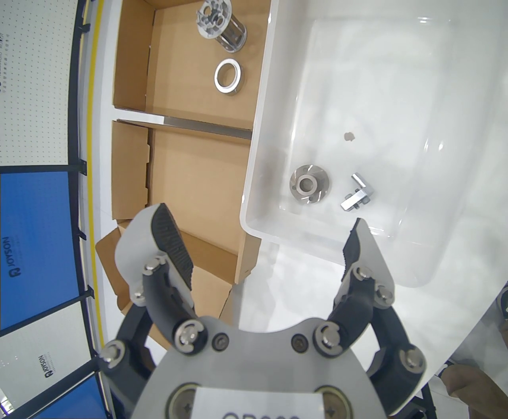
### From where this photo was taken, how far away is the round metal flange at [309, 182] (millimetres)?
261

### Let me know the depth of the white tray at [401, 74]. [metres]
0.205

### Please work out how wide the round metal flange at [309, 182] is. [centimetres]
5.4

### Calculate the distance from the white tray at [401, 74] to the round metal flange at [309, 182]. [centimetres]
16.2

